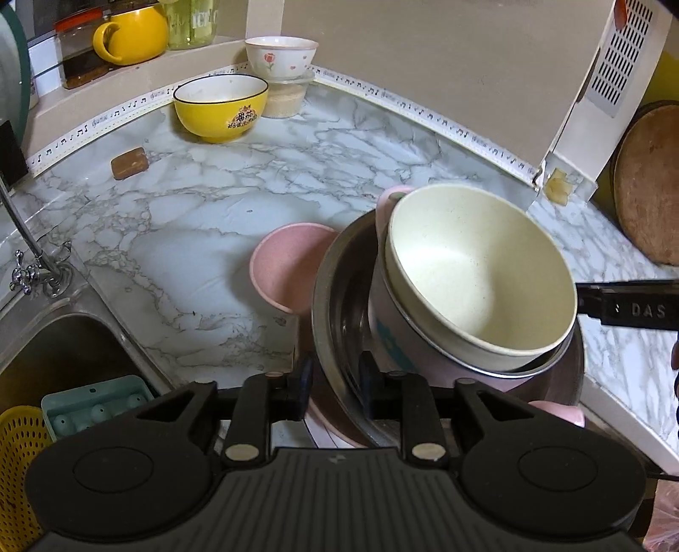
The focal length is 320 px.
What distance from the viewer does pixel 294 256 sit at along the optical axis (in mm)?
230

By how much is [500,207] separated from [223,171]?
0.31 m

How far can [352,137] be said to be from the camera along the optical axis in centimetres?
45.6

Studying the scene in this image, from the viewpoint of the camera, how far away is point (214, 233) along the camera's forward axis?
0.30 m

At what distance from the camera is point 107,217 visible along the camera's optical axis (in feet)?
0.94

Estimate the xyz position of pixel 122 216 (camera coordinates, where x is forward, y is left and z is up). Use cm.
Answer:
(29.1, 23.7, 7.4)

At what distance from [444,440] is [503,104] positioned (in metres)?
0.44

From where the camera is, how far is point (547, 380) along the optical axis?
0.562 ft

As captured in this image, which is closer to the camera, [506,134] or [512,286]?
[512,286]

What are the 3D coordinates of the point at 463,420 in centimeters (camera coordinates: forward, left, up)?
(7.7, -3.5, -3.8)

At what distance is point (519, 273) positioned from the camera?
0.568 ft

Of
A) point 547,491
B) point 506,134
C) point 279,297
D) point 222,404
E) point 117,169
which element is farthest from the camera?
point 506,134

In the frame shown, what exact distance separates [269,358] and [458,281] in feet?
0.48

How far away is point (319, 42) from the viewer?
1.392ft

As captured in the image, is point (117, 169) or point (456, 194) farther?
point (117, 169)

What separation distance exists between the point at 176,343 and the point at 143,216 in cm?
16.3

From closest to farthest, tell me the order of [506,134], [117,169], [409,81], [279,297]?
1. [279,297]
2. [117,169]
3. [506,134]
4. [409,81]

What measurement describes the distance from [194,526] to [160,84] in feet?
1.65

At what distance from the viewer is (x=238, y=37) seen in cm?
40.6

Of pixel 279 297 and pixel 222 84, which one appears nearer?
pixel 279 297

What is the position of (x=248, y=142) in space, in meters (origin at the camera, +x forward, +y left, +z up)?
(0.404, 0.123, 0.196)

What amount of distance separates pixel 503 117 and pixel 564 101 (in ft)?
0.31

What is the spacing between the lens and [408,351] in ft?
0.44
